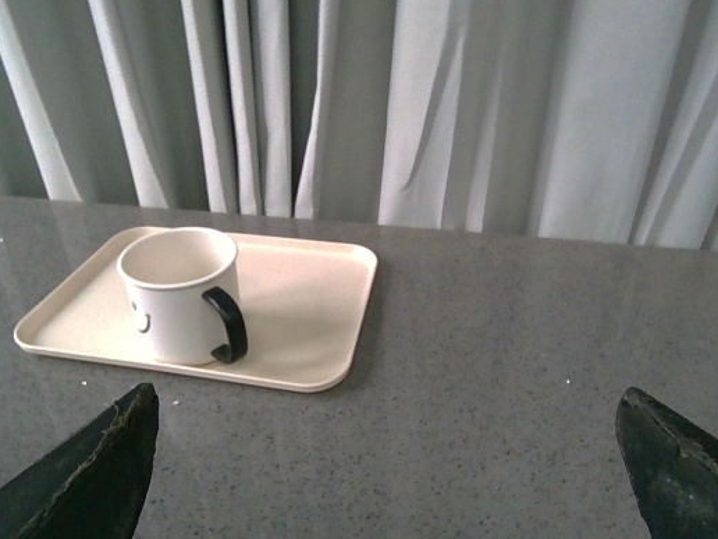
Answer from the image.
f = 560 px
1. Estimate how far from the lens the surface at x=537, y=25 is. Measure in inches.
21.6 in from the camera.
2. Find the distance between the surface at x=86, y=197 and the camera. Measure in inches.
That's 29.2 in.
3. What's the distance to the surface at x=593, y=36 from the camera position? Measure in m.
About 0.528 m from the camera.
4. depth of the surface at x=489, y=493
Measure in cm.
Estimated at 36.1 cm.
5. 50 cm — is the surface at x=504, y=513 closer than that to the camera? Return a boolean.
True
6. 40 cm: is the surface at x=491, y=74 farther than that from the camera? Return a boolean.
True
